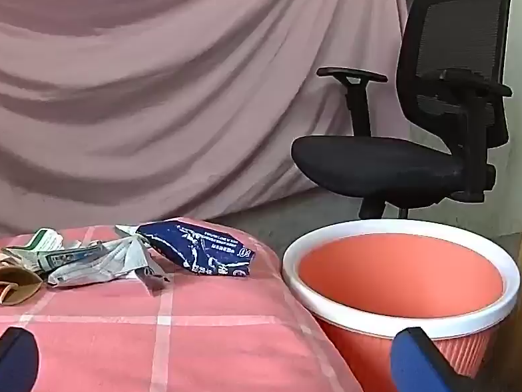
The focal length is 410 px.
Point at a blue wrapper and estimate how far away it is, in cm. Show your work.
Location: (202, 251)
Opposite edges: (188, 269), (199, 226)
Apparent size = √((199 - 188)² + (269 - 226)²) = 44 px
True size ≈ 4.0 cm
Distance = focal length × true size / apparent size = 410 × 4.0 / 44 = 37.3 cm
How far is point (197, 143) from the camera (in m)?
1.202
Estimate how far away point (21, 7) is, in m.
1.016
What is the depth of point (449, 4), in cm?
89.6
